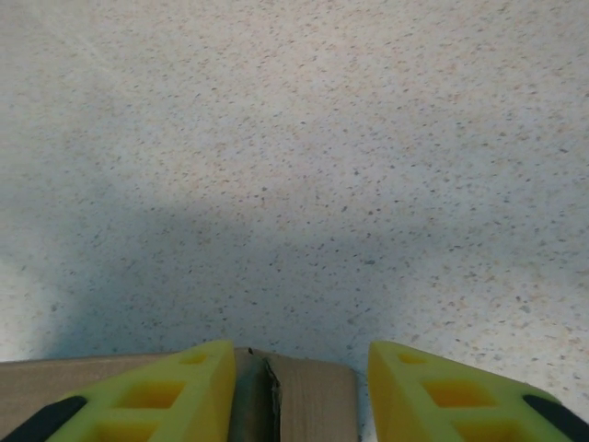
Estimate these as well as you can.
Given the spot at pixel [434, 23] and the spot at pixel [19, 116], the farther one from the lens is the spot at pixel [19, 116].
The camera sees the spot at pixel [329, 130] at a depth of 31.0 centimeters.
The picture puts the spot at pixel [411, 257] at a depth of 25.6 centimeters.
The estimated depth of the spot at pixel [379, 273] from the camera is 25.8 centimeters.
The range from the camera to the spot at pixel [483, 49] is 29.7 centimeters.
